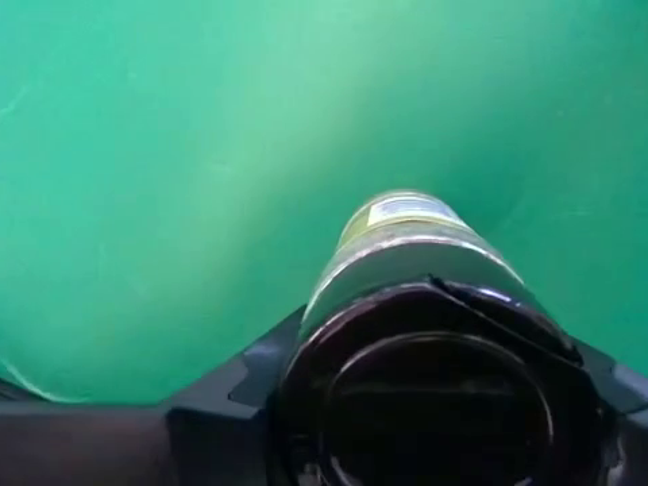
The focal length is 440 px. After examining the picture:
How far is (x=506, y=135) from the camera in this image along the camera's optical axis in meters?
0.15

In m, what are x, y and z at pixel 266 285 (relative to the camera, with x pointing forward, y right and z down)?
(0.171, -0.022, 0.016)

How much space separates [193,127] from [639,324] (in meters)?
0.18

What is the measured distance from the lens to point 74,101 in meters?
0.16

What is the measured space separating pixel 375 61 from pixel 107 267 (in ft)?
0.42

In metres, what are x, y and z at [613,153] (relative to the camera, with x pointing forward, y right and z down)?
(0.143, 0.100, -0.031)

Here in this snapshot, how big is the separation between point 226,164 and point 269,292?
5.1cm

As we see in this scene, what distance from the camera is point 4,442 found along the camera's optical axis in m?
0.04

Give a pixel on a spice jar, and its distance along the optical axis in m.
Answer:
(413, 257), 0.074 m

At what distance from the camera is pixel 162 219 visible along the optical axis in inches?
6.66

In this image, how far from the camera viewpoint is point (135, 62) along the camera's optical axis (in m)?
0.16

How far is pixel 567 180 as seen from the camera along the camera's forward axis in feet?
0.48

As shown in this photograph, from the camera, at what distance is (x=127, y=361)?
186 millimetres

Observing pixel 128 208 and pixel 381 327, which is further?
pixel 128 208

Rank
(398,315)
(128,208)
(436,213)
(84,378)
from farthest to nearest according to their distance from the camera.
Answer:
(84,378) > (128,208) > (436,213) > (398,315)

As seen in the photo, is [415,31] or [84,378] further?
[84,378]

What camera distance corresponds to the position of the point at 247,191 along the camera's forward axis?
16.3cm
